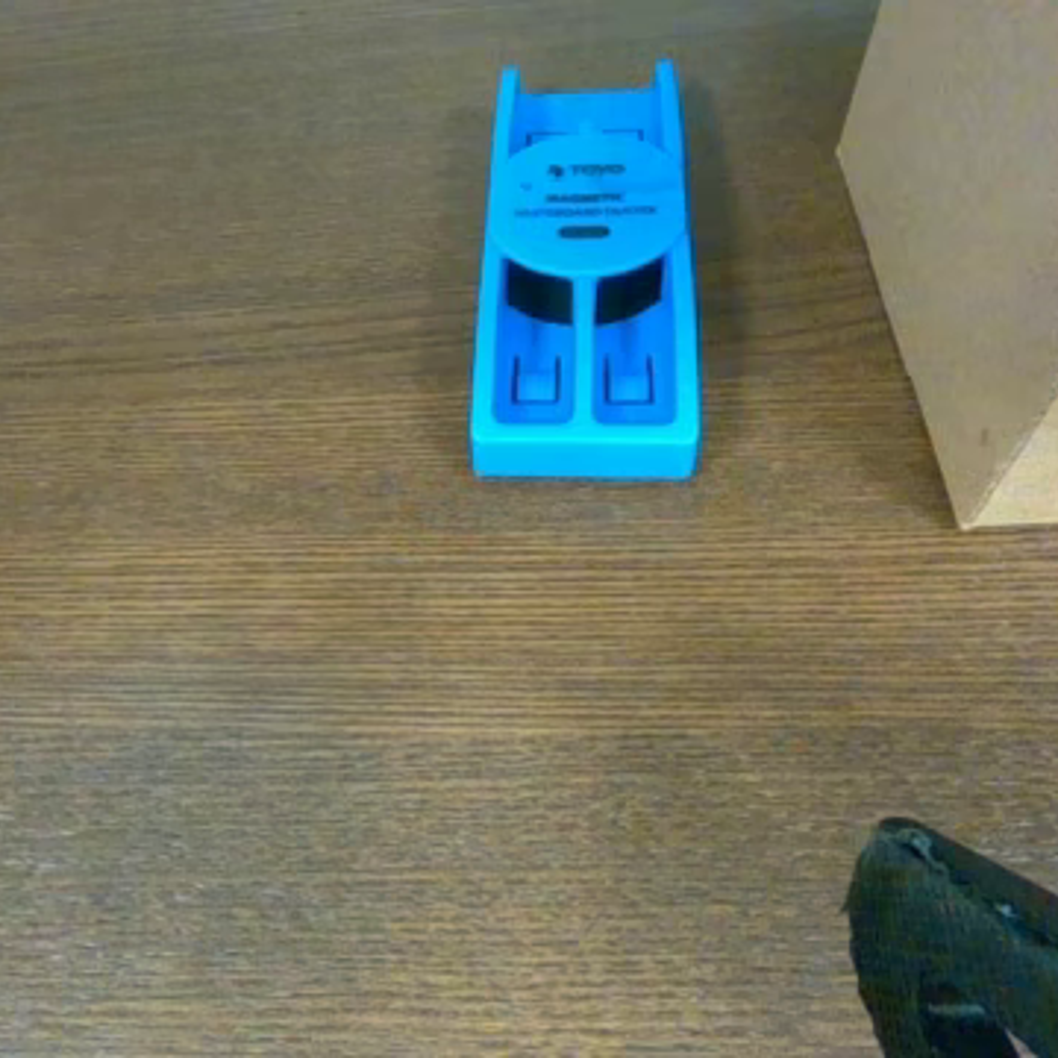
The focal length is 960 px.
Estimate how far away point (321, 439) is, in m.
0.254
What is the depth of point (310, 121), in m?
0.326
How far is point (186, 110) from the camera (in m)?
0.341
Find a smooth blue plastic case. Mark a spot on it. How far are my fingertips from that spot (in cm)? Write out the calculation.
Where the fingertips would meet: pixel (383, 869), depth ≈ 9.5 cm
Smooth blue plastic case: pixel (589, 371), depth ≈ 22.5 cm
Ahead = object depth − fingertip depth = 22.5 − 9.5 = 13.0 cm
Right of the fingertips ≈ 4.7 cm
Down from the fingertips ≈ -7.1 cm
Straight-line distance = √(ahead² + right² + down²) = √(13.0² + 4.7² + (-7.1)²) = 15.5 cm
